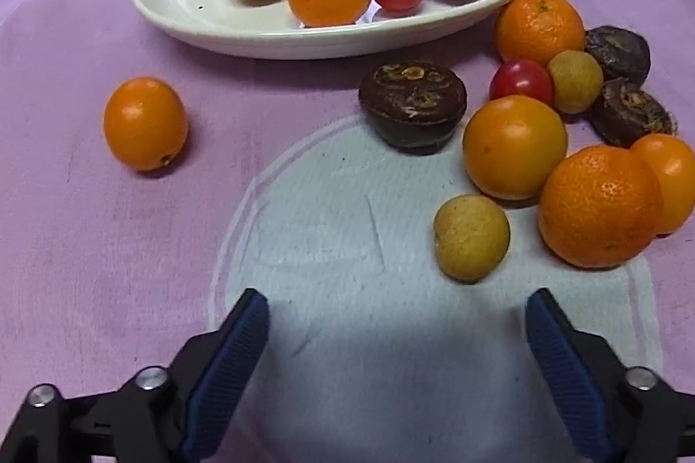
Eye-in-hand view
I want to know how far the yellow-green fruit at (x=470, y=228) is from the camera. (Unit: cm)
approx. 12.5 cm
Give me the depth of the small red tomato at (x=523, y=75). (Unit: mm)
approx. 159 mm
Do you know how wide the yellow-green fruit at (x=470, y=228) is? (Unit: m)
approx. 0.024 m
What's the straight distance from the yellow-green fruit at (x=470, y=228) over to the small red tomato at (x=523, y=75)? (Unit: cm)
approx. 7.4 cm
